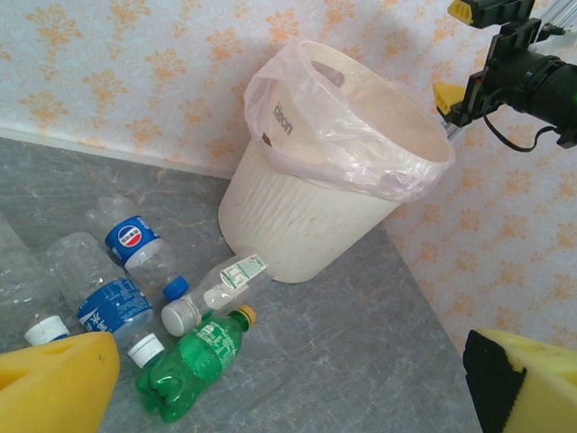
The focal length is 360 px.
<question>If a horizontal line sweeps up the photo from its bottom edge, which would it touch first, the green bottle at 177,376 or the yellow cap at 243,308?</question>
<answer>The green bottle</answer>
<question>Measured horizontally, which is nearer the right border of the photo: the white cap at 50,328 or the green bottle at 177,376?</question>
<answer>The green bottle</answer>
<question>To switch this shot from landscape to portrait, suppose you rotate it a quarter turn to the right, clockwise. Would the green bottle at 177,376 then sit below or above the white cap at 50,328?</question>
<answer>Below</answer>
